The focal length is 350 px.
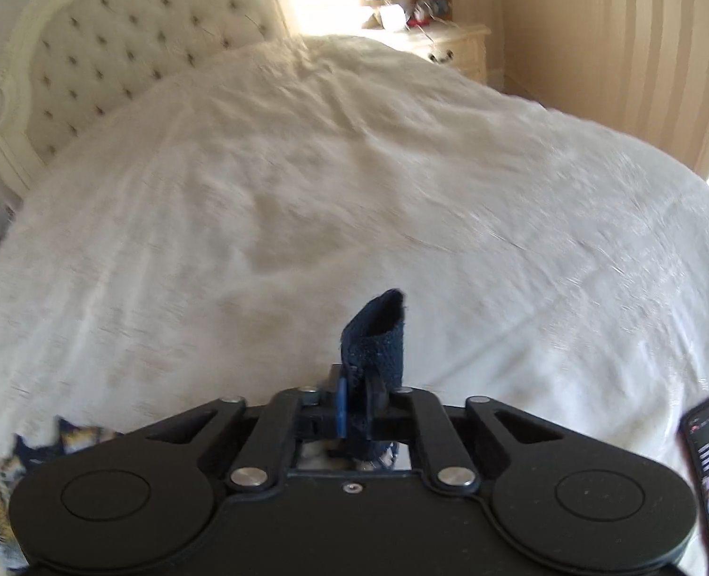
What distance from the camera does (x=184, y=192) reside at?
0.587 metres

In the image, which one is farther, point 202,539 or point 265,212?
point 265,212

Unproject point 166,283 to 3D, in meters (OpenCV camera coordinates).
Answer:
(-0.261, -0.007, 0.441)

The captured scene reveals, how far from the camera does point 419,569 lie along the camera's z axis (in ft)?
0.118

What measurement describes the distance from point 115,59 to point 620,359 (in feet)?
5.523

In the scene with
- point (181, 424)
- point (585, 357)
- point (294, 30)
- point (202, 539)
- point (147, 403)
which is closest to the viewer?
point (202, 539)

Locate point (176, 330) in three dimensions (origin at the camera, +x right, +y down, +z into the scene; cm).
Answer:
(-21.1, 5.0, 37.7)

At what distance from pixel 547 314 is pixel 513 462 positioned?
160 mm

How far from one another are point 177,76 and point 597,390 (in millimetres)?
1395

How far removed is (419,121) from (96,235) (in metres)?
0.678

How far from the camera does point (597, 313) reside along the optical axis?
0.598ft

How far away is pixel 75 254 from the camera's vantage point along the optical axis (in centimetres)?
59.2

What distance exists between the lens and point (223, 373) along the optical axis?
302 mm

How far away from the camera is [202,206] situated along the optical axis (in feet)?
1.738

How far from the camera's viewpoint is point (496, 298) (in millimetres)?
205

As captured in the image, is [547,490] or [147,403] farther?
[147,403]

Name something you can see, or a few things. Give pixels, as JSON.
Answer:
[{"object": "navy cuff", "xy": [377, 334]}]

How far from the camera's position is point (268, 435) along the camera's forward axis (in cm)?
7.1
